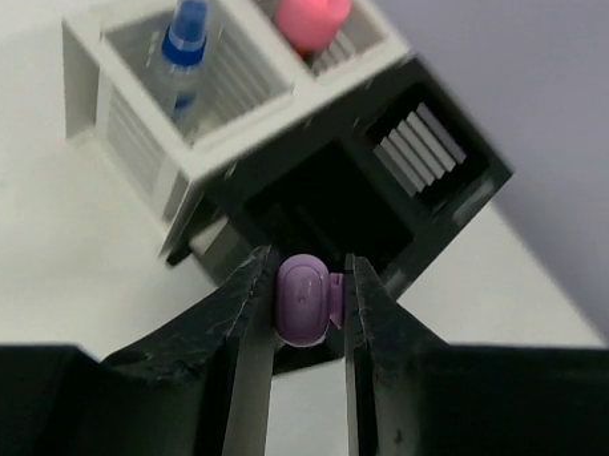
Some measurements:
(1) Say the depth of pixel column 257, row 144. Reply in plain English.
Solution: Looks like 28.1 centimeters.
(2) How far away from the viewer does pixel column 32, row 95 sit? Reply in plain English.
Solution: 37.7 centimeters, roughly.
(3) how far away is pixel column 17, row 307 from the camera in this shot
Reply in plain English.
Solution: Approximately 32.8 centimeters.
(4) Pixel column 136, row 5 — depth? Reply in plain English.
Solution: Its depth is about 28.0 centimeters.
(5) If I'm looking through this camera, how far away is pixel column 410, row 265? Reply in plain English.
Solution: Looks like 29.1 centimeters.
(6) Please report the distance between the lens and pixel column 41, row 133. Reply in plain English.
Solution: About 37.1 centimeters from the camera.
(7) how far away is pixel column 225, row 326 from the camera in this shot
Reply in plain English.
Solution: Close to 9.2 centimeters.
